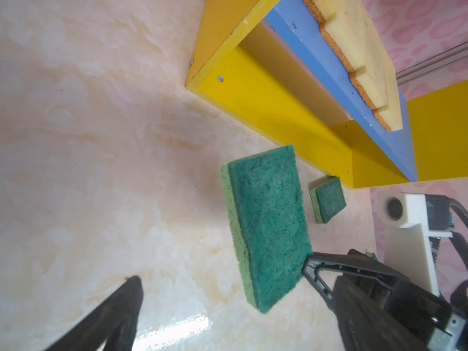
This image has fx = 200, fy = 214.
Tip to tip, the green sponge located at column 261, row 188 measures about 4 in.
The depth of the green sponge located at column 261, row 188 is 6 in.
